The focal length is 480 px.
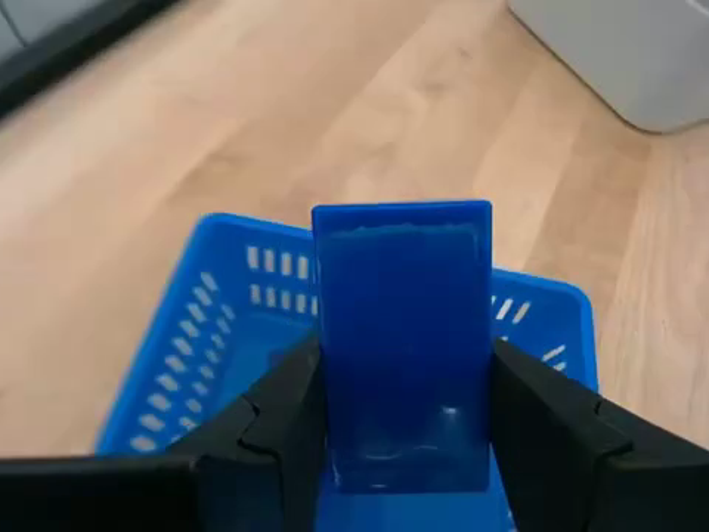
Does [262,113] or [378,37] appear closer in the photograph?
[262,113]

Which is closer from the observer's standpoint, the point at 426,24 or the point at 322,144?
the point at 322,144

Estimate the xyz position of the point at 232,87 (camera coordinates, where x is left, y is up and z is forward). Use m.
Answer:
(0.082, 0.119, 0.321)

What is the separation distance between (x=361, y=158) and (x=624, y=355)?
183 mm

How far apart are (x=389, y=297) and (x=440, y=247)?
1.4 centimetres

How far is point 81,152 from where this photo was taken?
27.8cm

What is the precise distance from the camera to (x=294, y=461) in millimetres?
67

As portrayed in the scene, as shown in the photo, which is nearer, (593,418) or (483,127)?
(593,418)

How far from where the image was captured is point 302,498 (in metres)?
0.074

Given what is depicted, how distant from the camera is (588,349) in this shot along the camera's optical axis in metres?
0.171

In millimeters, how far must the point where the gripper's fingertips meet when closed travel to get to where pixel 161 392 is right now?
99

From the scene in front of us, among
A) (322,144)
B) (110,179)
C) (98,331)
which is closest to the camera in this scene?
(98,331)

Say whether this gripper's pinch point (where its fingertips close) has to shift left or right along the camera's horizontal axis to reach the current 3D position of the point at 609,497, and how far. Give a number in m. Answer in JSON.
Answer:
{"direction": "right", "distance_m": 0.020}

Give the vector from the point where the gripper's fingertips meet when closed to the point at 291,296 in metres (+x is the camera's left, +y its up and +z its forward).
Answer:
(0.040, 0.007, 0.109)

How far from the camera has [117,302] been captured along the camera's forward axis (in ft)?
0.755

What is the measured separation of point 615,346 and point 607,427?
0.669ft

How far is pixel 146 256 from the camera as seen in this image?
24.5 cm

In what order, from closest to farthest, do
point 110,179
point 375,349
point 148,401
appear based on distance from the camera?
point 375,349 → point 148,401 → point 110,179

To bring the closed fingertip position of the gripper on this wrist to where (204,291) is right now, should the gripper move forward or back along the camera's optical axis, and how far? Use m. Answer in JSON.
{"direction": "forward", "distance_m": 0.082}

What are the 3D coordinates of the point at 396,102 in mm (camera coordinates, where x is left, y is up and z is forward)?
(-29, 112, 330)

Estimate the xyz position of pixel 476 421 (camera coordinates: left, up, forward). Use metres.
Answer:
(-0.024, -0.031, 0.094)

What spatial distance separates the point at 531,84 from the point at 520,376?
0.331 meters

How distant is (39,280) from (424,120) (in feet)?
0.802

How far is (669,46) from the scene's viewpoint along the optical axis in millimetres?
284

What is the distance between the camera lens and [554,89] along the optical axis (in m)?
0.356

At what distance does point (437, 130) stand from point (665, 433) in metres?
0.278

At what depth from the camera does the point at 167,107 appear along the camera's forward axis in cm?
30.6
